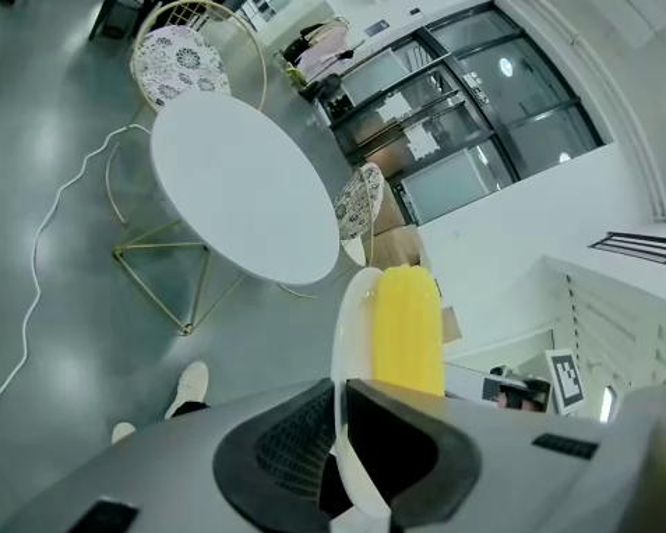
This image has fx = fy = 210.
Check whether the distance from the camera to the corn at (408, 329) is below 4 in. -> no
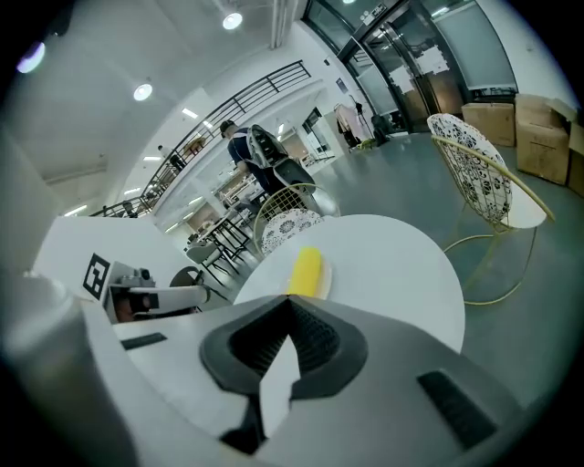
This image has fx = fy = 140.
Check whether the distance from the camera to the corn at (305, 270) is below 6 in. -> no
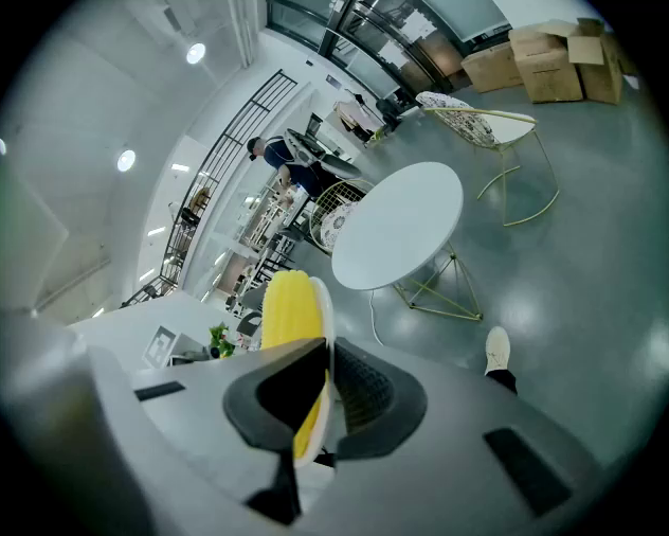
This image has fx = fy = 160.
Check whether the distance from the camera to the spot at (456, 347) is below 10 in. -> no
